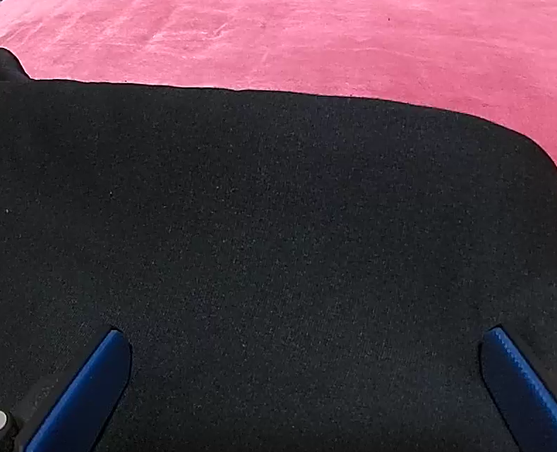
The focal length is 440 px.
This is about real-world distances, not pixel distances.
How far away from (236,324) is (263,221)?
33 mm

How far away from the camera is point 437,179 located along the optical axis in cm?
13.5

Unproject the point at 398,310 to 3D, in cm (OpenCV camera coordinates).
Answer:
(3.3, 2.4, 11.6)

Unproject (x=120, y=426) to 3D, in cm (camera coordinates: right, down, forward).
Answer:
(-4.2, 5.2, 9.9)

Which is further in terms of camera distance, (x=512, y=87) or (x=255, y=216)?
(x=512, y=87)

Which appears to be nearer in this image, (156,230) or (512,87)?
(156,230)

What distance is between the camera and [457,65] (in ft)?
0.797

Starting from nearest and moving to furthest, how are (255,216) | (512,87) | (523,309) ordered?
1. (523,309)
2. (255,216)
3. (512,87)

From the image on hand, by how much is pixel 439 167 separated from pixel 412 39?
0.566ft

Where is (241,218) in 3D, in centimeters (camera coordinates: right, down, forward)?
(-1.2, -0.2, 13.4)

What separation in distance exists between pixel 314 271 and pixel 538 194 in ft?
0.270

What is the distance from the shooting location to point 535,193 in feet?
0.423

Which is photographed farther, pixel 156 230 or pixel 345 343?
pixel 156 230

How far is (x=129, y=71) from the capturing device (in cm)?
25.2

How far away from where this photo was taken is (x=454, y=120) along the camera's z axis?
148 millimetres

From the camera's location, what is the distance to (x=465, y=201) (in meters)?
0.130

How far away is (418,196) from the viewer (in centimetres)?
13.3

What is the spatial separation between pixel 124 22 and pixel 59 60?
0.065 m

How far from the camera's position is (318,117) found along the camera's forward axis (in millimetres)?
153

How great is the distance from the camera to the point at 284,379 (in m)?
0.107

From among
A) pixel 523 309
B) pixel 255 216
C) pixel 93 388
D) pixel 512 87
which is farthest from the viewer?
pixel 512 87

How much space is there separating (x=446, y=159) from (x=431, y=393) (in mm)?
77
